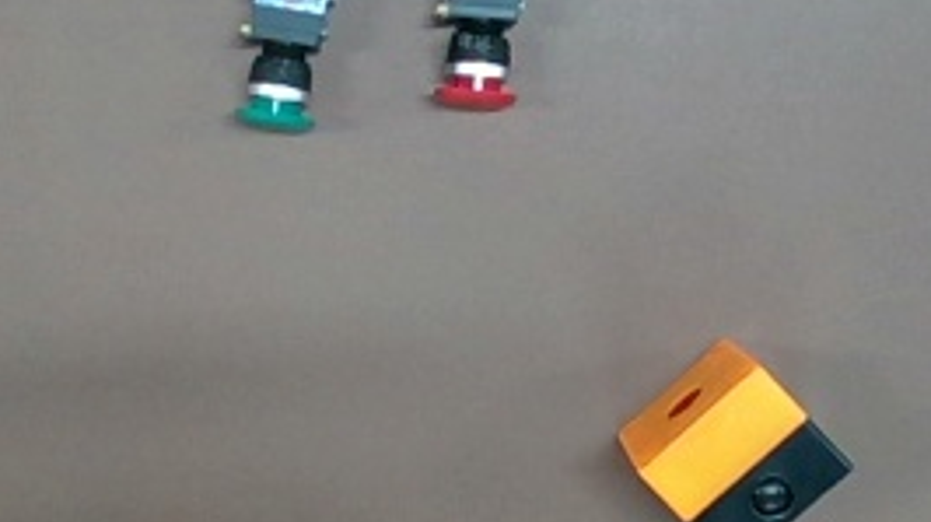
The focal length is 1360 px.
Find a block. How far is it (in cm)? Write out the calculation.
Position in the image: (733, 453)
Opposite edges: (669, 385), (793, 519)
Apparent span = √((793 − 669)² + (519 − 385)²) = 183 px
Physical span ≈ 8.6 cm
Distance = focal length × physical span ÷ apparent span = 1360 × 8.6 ÷ 183 = 63.9 cm
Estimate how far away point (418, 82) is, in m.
0.65
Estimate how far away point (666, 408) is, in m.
0.64
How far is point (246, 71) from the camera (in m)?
0.66
